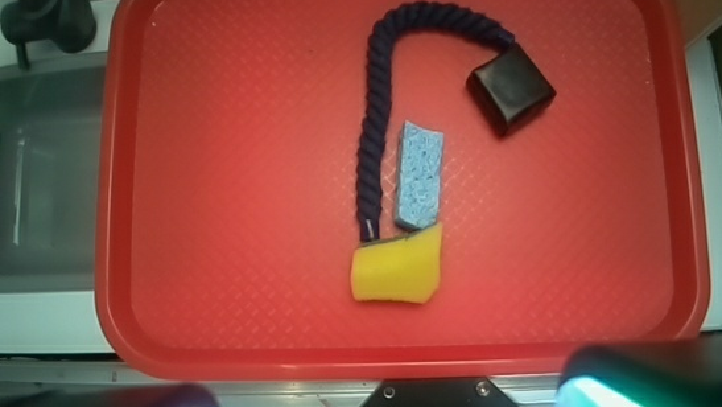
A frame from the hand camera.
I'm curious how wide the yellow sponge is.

Approx. 2.3 inches

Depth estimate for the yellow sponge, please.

Approx. 11.3 inches

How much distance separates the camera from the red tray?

Approx. 11.9 inches

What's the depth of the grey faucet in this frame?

Approx. 10.9 inches

